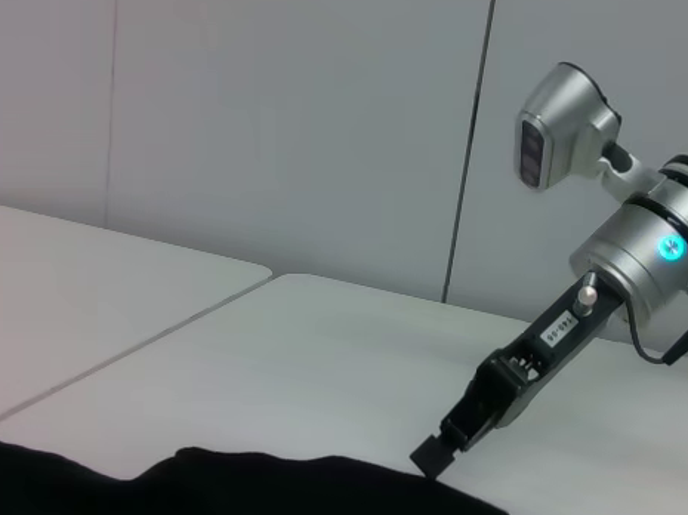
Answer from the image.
which farther pixel x=500, y=333 vs pixel x=286, y=256	pixel x=286, y=256
which farther pixel x=93, y=413 vs pixel x=518, y=261	pixel x=518, y=261
which farther pixel x=472, y=348 vs pixel x=216, y=28	pixel x=216, y=28
measured distance pixel x=18, y=281 to pixel x=93, y=413 (cm)	26.2
pixel x=18, y=281 z distance from camera (cm)	77.1
line length pixel x=500, y=333 to pixel x=286, y=256 (cm)	25.3
pixel x=216, y=28 ↔ pixel x=518, y=261 distance (cm)	37.5
